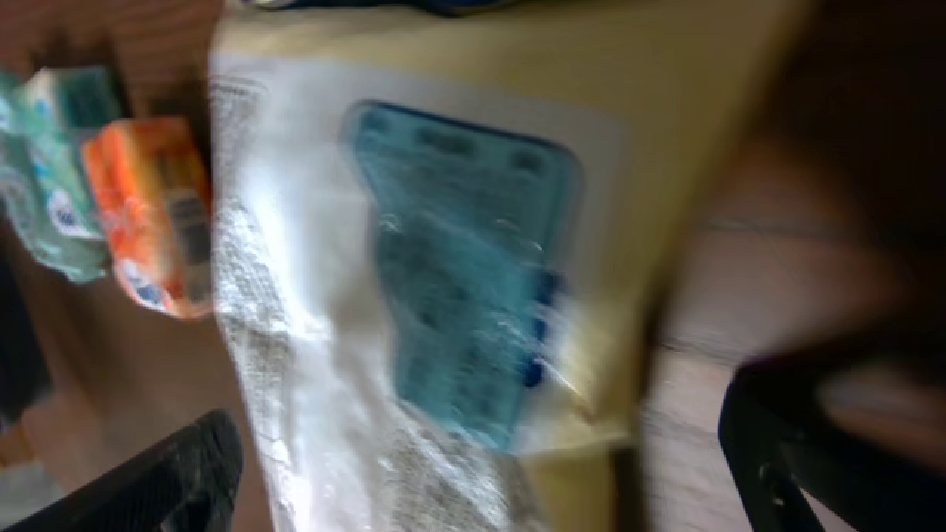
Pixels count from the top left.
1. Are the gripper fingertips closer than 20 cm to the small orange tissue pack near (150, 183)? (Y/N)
Y
